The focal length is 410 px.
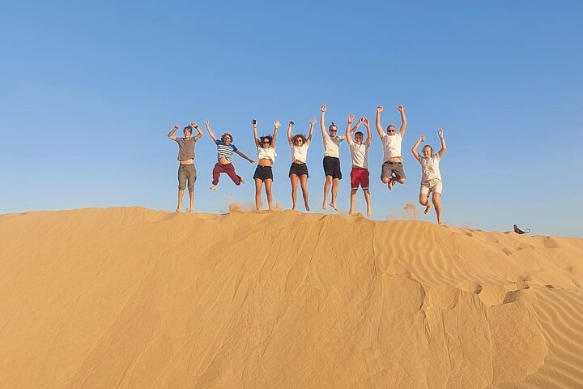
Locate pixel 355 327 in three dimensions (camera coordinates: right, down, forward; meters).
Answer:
(0.70, 1.44, 4.45)

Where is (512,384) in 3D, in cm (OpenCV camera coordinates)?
(204, 176, 380)

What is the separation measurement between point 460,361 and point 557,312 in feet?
4.83

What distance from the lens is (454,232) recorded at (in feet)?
22.0

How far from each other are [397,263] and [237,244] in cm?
222

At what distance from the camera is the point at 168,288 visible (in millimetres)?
5273

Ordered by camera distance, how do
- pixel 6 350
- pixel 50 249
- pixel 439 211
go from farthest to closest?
pixel 439 211
pixel 50 249
pixel 6 350

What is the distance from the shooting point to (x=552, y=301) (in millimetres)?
4758

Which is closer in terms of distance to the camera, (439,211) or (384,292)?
(384,292)

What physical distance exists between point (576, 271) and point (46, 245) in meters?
9.46

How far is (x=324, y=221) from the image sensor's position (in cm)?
603

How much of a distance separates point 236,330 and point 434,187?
463 centimetres

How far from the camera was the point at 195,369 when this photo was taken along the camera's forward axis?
4355 millimetres

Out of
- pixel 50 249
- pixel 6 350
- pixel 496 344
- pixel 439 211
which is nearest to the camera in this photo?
pixel 496 344

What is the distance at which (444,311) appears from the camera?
4.52 metres

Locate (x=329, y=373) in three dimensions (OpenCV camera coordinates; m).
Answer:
(0.38, 1.76, 4.05)

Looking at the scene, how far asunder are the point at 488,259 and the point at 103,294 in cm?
563

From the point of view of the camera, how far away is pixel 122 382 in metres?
4.37

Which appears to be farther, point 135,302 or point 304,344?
point 135,302

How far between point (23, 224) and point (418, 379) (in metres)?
6.82

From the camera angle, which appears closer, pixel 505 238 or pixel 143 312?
pixel 143 312

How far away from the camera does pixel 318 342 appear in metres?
4.36

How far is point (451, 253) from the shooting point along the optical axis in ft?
20.2
